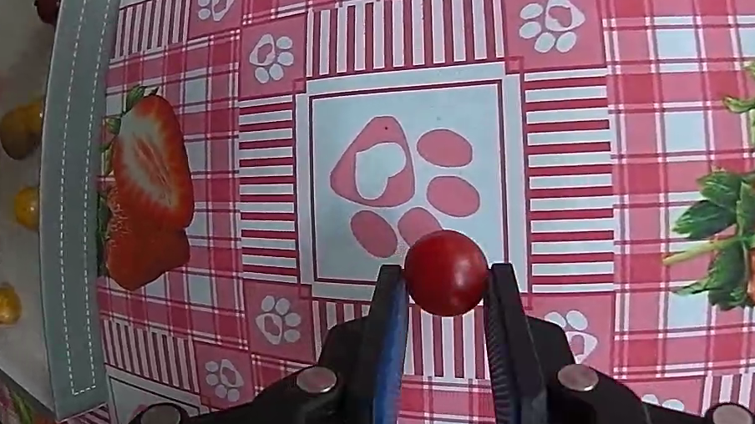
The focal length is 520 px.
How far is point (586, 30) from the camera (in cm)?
14.8
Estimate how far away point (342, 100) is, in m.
0.17
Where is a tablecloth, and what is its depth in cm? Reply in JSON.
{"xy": [623, 126], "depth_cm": 14.4}
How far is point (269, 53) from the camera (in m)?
0.18
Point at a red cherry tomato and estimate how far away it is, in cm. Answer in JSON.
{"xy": [445, 274], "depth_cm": 11.3}
